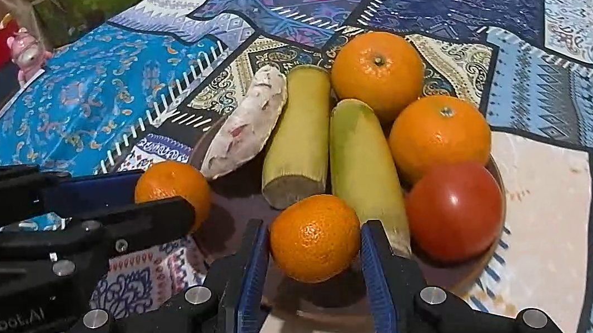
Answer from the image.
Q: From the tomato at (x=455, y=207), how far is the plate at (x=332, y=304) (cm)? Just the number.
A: 7.1
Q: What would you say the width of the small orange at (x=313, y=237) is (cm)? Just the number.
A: 3.2
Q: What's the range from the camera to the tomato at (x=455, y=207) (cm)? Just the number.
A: 14.4
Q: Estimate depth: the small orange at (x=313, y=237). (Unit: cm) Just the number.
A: 11.1
